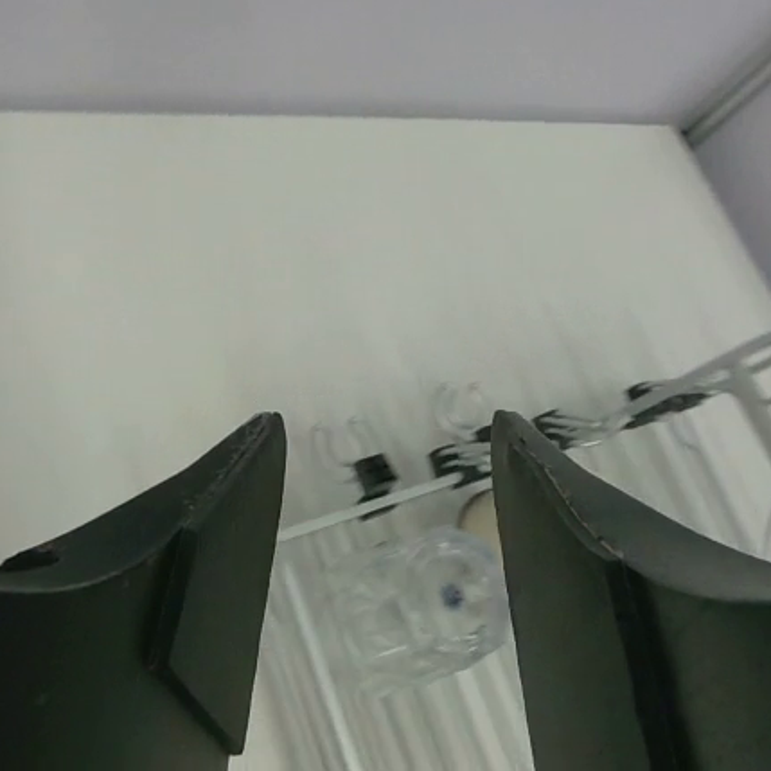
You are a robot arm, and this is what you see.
Question: Please find the distance between the dish rack at x=462, y=721 and the gripper's fingertips.
Answer: 37.5 centimetres

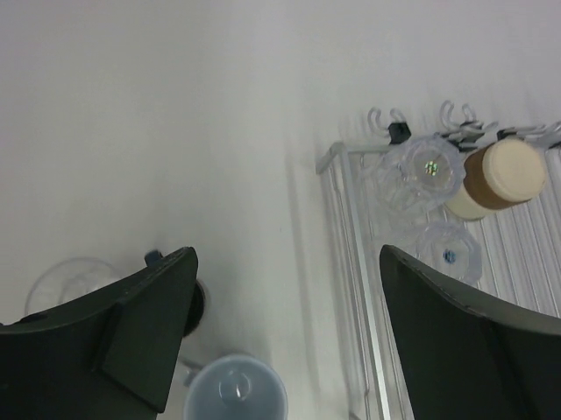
Question: Please find the distance between the dish rack at x=519, y=238 and the gripper's fingertips.
Answer: 44.5 centimetres

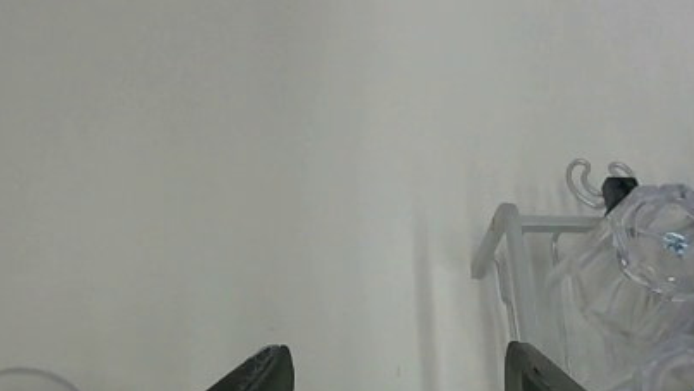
Question: Please find the distance between the silver dish rack at x=519, y=248 and the gripper's fingertips.
Answer: 23.9 centimetres

